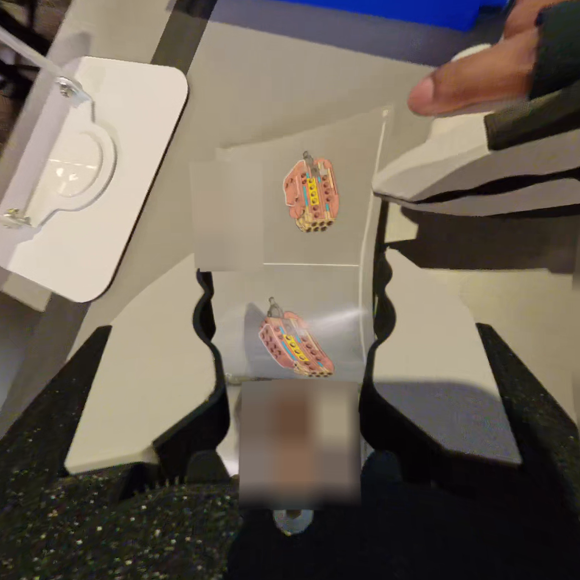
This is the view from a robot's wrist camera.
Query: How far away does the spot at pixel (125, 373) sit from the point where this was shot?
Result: 7.8 centimeters
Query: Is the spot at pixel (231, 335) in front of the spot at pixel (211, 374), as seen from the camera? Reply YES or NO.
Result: NO
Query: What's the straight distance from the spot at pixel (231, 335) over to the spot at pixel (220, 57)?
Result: 24.7 centimeters
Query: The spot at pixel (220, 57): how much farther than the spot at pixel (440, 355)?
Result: 21.8 centimeters
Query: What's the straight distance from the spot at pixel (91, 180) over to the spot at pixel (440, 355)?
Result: 33.2 centimeters
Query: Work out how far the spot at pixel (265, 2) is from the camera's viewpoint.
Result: 29.2 centimeters
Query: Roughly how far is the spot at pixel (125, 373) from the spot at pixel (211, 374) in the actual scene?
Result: 1.9 centimeters
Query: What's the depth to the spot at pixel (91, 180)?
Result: 30.8 centimeters
